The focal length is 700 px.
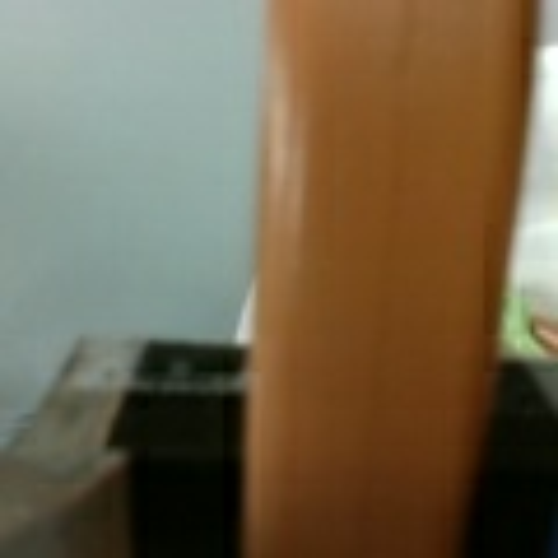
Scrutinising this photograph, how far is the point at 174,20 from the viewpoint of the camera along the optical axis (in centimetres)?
26.4

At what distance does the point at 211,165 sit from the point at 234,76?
1.32 inches

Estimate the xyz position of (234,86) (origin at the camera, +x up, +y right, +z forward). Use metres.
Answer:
(0.079, -0.025, 0.258)

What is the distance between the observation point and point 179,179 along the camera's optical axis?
27.7 centimetres

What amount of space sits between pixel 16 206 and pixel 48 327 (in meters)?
0.056

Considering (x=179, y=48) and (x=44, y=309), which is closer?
(x=179, y=48)

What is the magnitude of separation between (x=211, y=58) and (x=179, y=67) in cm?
1.5

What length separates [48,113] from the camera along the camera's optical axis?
29.8cm

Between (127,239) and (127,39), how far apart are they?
3.06 inches

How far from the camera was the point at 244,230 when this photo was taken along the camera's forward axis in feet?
0.870

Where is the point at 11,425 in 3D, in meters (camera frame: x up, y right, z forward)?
(-0.060, -0.141, 0.346)

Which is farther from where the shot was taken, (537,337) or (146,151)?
(146,151)

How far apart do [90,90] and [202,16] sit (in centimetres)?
5.9

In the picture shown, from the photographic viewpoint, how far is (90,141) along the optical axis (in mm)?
293

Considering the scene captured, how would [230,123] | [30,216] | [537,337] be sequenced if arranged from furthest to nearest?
[30,216]
[230,123]
[537,337]

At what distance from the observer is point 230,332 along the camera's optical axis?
0.899 ft

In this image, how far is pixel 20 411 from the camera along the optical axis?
341 mm

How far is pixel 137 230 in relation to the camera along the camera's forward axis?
291mm

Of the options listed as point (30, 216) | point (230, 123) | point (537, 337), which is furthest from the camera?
point (30, 216)

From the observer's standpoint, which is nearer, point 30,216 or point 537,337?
point 537,337

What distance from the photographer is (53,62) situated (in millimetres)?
290

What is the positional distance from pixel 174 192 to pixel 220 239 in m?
0.028

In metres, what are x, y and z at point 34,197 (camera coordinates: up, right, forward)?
(0.045, -0.117, 0.311)
